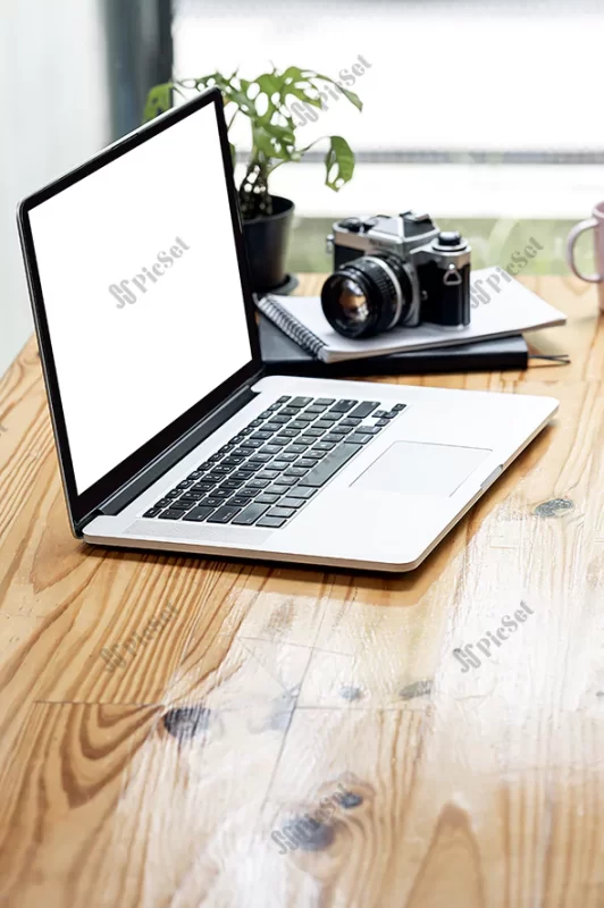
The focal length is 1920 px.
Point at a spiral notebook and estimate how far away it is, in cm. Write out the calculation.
Location: (425, 336)
Opposite edges: (273, 322), (563, 313)
Apparent size = √((563 - 273)² + (322 - 313)²) = 290 px
Actual size ≈ 25.3 cm
Distance = focal length · actual size / apparent size = 1920 · 25.3 / 290 = 167.5 cm
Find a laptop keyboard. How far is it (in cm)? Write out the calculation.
Location: (275, 462)
Opposite edges: (145, 516), (404, 405)
Apparent size = √((404 - 145)² + (516 - 405)²) = 282 px
Actual size ≈ 20.8 cm
Distance = focal length · actual size / apparent size = 1920 · 20.8 / 282 = 141.6 cm
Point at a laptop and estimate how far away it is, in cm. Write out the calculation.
Location: (214, 393)
Opposite edges: (23, 202), (427, 552)
Apparent size = √((427 - 23)² + (552 - 202)²) = 535 px
Actual size ≈ 39.1 cm
Distance = focal length · actual size / apparent size = 1920 · 39.1 / 535 = 140.3 cm
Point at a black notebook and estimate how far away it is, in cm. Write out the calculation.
Location: (392, 362)
Opposite edges: (262, 355), (526, 358)
Apparent size = √((526 - 262)² + (358 - 355)²) = 264 px
Actual size ≈ 22.4 cm
Distance = focal length · actual size / apparent size = 1920 · 22.4 / 264 = 162.9 cm
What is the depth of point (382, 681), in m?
1.198
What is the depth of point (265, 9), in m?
2.197
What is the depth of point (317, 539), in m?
1.309
